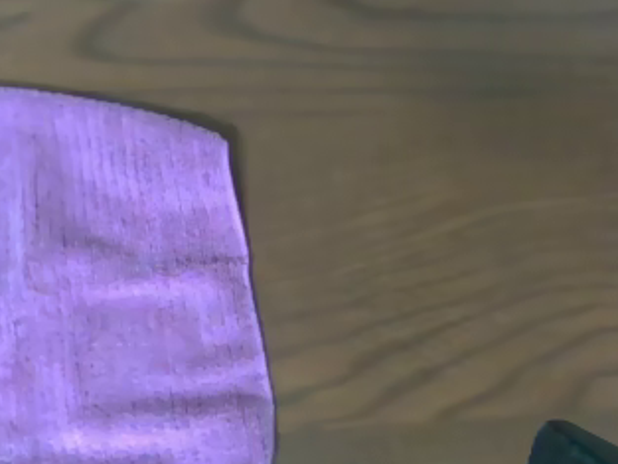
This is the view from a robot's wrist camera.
range pixel <127, 443> to pixel <263, 141> (cm): 20.2
the cloth at <30, 303> depth estimate (cm): 36.8
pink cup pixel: Pink cup not found.
pixel <376, 153> distance from lens (cm): 41.3
